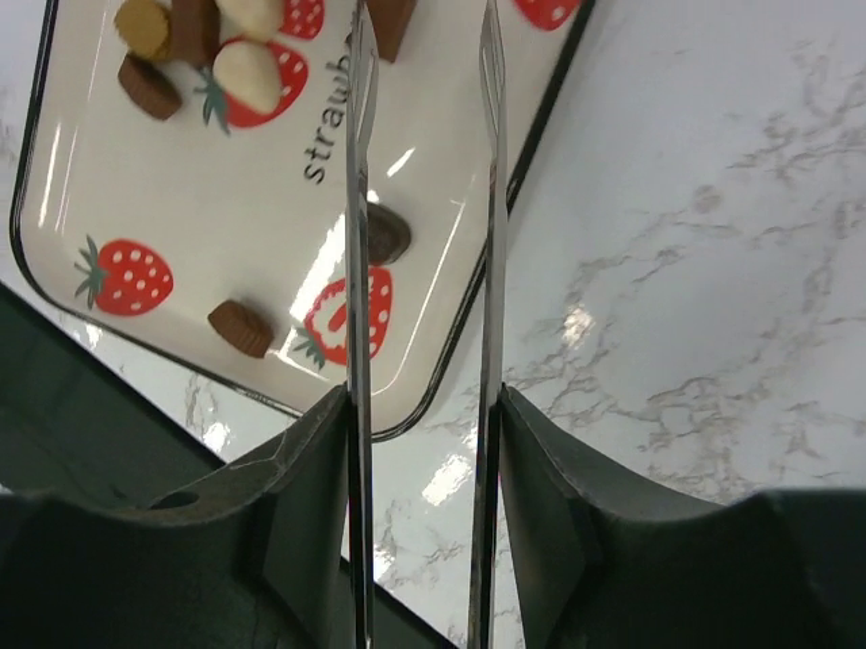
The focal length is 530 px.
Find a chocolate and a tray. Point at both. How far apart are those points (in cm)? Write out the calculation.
Chocolate: at (149, 88), depth: about 26.5 cm
Tray: at (203, 215), depth: about 29.4 cm
Offset across the image: about 6.1 cm
Depth offset = 29.4 - 26.5 = 2.9 cm
Total distance = sqrt(offset across the image^2 + depth offset^2) = sqrt(6.1^2 + 2.9^2) = 6.8 cm
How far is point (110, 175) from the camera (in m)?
0.300
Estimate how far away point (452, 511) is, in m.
0.302
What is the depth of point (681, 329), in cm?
26.1
